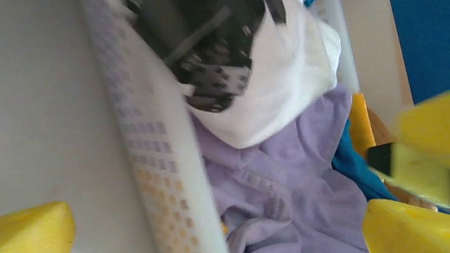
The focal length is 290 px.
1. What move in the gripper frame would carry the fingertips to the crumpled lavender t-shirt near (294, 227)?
Right: 0.061 m, down: 0.109 m and forward: 0.093 m
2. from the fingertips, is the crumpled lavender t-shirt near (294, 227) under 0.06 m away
No
